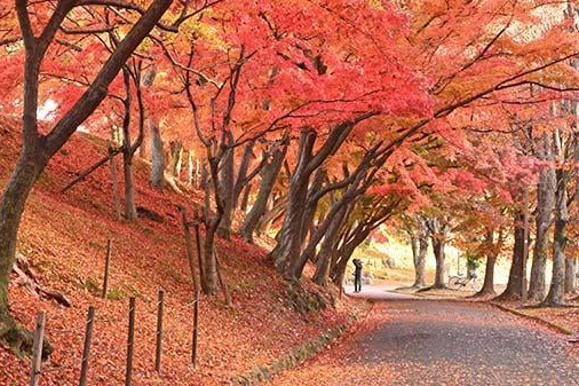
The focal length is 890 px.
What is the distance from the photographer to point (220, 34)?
52.5ft

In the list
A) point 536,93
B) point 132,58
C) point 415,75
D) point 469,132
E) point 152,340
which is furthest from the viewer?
point 469,132

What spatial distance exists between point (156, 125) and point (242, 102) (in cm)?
813

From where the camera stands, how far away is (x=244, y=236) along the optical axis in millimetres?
26529

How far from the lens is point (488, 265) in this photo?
44751 mm

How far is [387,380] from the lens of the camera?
43.0 ft

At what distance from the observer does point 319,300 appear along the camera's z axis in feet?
78.3

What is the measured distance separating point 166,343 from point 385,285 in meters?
59.0

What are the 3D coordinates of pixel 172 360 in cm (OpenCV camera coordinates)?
(-156, 223, 1206)

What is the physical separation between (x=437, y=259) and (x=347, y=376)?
40.3 metres

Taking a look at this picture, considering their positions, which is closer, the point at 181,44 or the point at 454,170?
the point at 181,44

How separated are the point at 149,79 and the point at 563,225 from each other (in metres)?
14.6

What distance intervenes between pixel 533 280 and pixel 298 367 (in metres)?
21.5

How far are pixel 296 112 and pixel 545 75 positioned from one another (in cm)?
558

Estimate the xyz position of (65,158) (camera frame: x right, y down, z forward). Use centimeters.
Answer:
(-630, -97, 2546)

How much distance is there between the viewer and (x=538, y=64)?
19.7 m

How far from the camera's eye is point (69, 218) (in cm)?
1834

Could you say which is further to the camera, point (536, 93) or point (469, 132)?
point (469, 132)

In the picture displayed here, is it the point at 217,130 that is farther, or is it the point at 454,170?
the point at 454,170

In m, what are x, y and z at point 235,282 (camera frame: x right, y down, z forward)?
(-1.20, 1.98, 19.94)

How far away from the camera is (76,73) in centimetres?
2122

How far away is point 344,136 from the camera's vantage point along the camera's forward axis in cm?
2088

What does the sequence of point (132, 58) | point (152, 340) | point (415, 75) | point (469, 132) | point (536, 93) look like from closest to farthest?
1. point (152, 340)
2. point (415, 75)
3. point (132, 58)
4. point (536, 93)
5. point (469, 132)
